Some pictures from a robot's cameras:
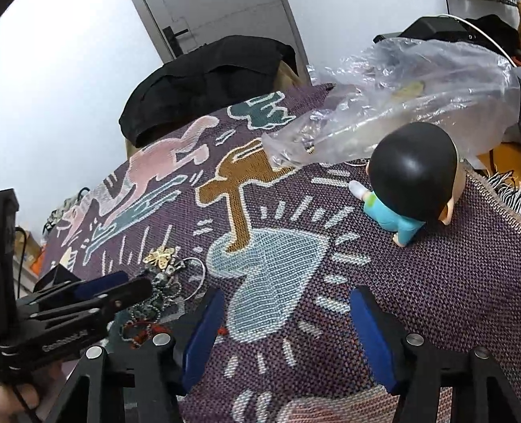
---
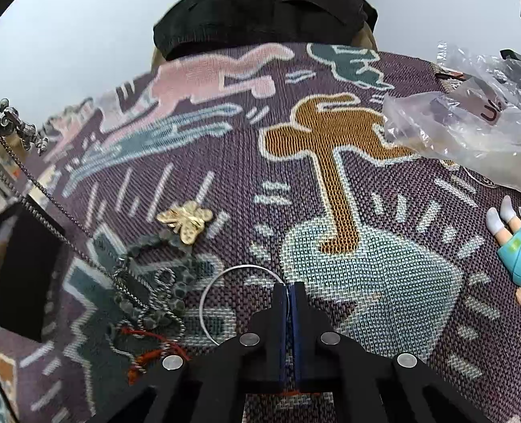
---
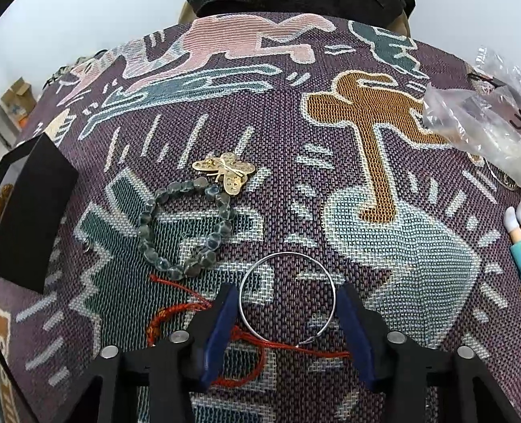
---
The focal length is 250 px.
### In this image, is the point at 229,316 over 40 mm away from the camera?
yes

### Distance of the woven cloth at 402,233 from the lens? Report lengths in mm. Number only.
131

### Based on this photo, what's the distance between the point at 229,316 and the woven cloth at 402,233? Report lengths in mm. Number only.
111

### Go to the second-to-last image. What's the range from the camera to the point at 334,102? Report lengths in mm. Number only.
233

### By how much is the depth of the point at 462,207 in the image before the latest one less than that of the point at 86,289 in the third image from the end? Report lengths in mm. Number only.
37

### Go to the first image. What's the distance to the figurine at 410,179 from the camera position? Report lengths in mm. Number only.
117

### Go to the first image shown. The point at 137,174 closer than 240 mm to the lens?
no

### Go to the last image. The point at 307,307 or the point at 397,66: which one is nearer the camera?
point at 307,307

